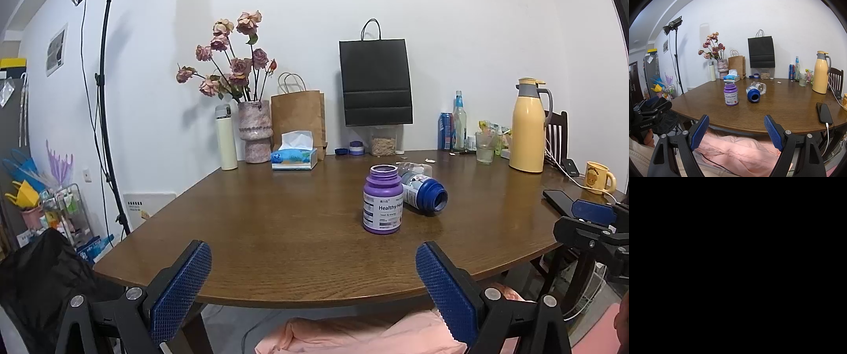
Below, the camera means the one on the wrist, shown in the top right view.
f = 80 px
(1) Can you tell how far the purple bottle seen at 731,96 is from the camera?
Solution: 360 millimetres.
(2) In terms of distance from the camera, by what margin does the point at 674,125 exceed the point at 777,141?
Solution: 700 millimetres.
(3) Find the depth of the point at 736,55.
Solution: 931 millimetres.
(4) how far between the purple bottle seen at 731,96 and the point at 718,103
Solution: 97 millimetres.
(5) How far away does the point at 757,102 sit from the point where this was shot?
Solution: 386 millimetres.
